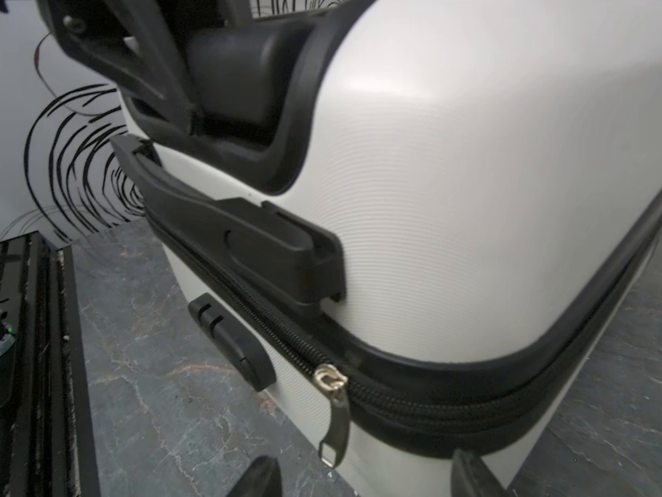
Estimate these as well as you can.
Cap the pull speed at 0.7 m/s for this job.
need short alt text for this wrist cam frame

White hard-shell suitcase, close up

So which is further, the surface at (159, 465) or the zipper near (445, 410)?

surface at (159, 465)

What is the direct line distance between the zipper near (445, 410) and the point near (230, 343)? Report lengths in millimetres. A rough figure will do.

124

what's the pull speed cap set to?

The pull speed is capped at 0.7 m/s.

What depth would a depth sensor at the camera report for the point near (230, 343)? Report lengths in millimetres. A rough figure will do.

195

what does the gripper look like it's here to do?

It looks like it's about to work the zipper on a suitcase.

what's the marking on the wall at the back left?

Black curved, swirling lines

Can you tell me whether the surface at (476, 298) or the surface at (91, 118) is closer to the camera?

surface at (476, 298)

